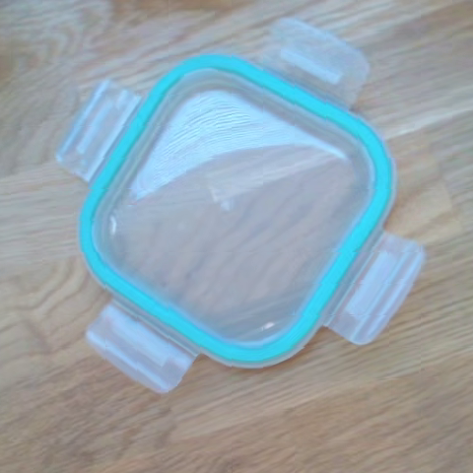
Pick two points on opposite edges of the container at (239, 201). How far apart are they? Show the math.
Physical size ≈ 14.9 cm
Edge pixels: (84, 253), (392, 161)
Size in pixels = √((392 - 84)² + (253 - 161)²) = 321 px
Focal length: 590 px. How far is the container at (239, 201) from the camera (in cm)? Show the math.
Distance from the camera = focal length · physical size / size in pixels = 590 · 14.9 / 321 = 27.4 cm
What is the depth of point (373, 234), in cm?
26.4
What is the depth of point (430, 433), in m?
0.254
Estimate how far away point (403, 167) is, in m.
0.271
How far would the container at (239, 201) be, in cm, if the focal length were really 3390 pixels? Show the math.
Distance from the camera = focal length · physical size / size in pixels = 3390 · 14.9 / 321 = 157.4 cm
